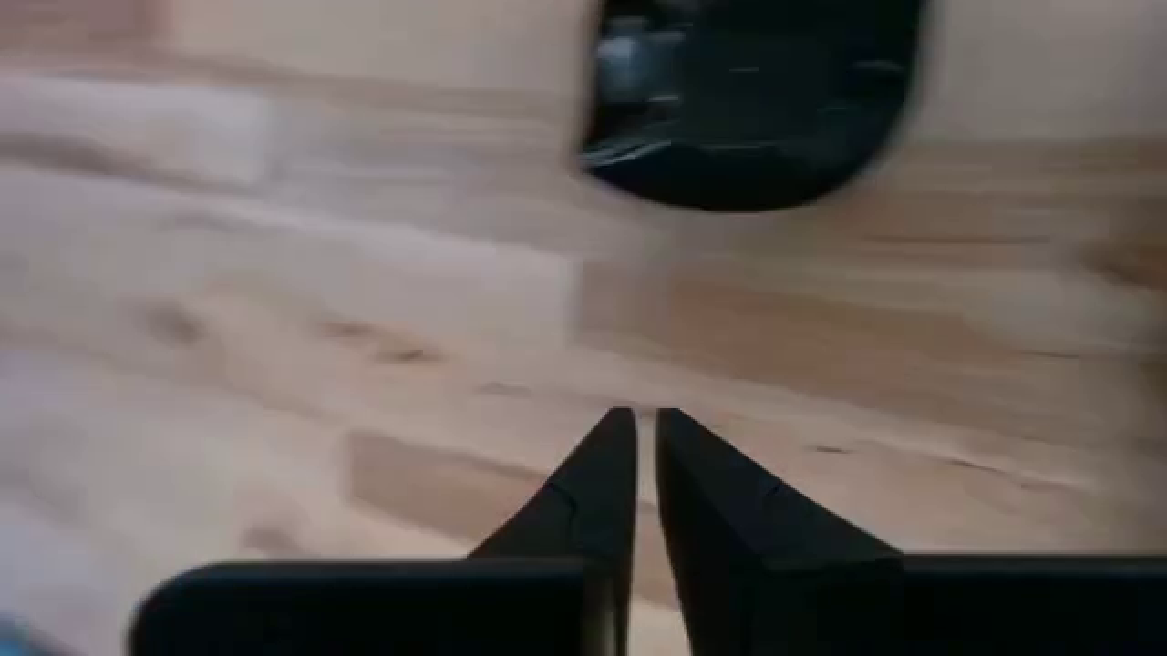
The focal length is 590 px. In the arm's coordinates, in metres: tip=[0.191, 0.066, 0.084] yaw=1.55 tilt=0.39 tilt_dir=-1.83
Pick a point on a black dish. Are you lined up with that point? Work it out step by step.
Black dish: at (757, 110)
Going straight down, the gripper lands at: (737, 310)
Error right in the image ≈ 0.005 m
Error up in the image ≈ 0.062 m
Image right, in the arm's axes = (cos(yaw), sin(yaw)) = (cos(1.55), sin(1.55)) = (0.021, 1.000)
Image up, in the arm's axes = (-sin(yaw), cos(yaw)) = (-1.000, 0.021)
Move = error right · image right + error up · image up = 0.005 · (0.021, 1.000) + 0.062 · (-1.000, 0.021) = (-0.062, 0.006) m
Target = tip + move = (0.191, 0.066) + (-0.062, 0.006) = (0.129, 0.072) m
Distance to move = √((-0.062)² + 0.006²) = 0.062 m
Lined up (within 0.02 m)? 0.062 ≥ 0.02, so no
